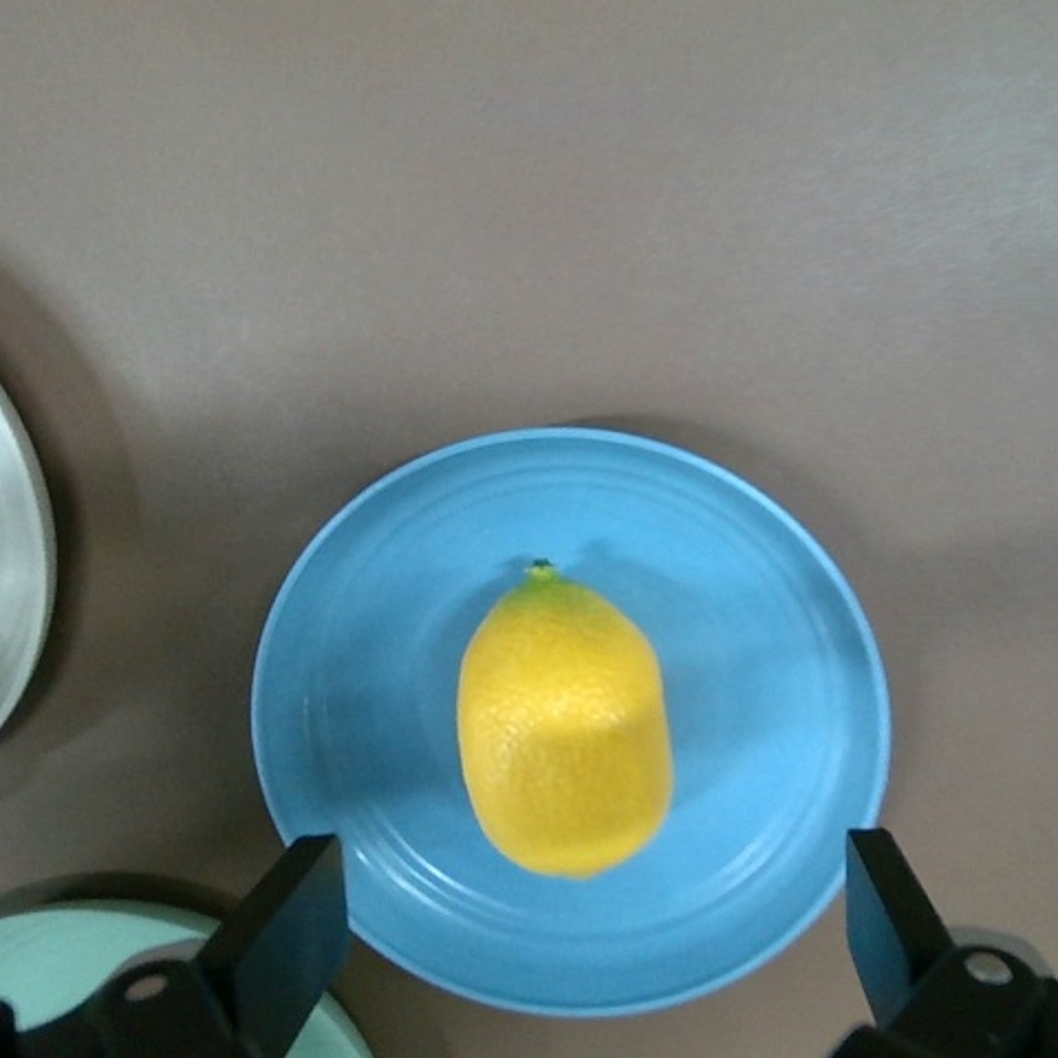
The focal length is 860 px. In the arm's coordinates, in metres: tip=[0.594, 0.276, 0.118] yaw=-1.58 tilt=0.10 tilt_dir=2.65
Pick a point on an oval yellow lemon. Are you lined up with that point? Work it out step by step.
Oval yellow lemon: at (565, 726)
Spot straight below the gripper: (621, 707)
Error right in the picture ≈ -0.014 m
Error up in the picture ≈ -0.002 m
Picture right, in the arm's axes = (cos(yaw), sin(yaw)) = (cos(-1.58), sin(-1.58)) = (-0.009, -1.000)
Picture up, in the arm's axes = (-sin(yaw), cos(yaw)) = (1.000, -0.009)
Move = error right * picture right + error up * picture up = -0.014 * (-0.009, -1.000) + (-0.002) * (1.000, -0.009) = (-0.002, 0.014) m
Goal = tip + move = (0.594, 0.276) + (-0.002, 0.014) = (0.592, 0.290) m
Length of the move = sqrt((-0.002)^2 + 0.014^2) = 0.014 m
Lined up (within 0.02 m)? 0.014 < 0.02, so yes
